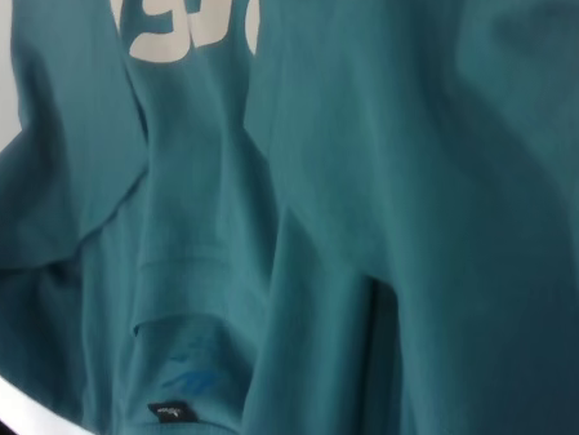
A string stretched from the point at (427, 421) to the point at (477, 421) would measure 13 millimetres.
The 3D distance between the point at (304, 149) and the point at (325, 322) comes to 54 millimetres.
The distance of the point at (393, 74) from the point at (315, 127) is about 34 millimetres.
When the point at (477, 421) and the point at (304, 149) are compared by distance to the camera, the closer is the point at (477, 421).
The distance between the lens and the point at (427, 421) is 193 millimetres.
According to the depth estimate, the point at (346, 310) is 235 millimetres from the camera.
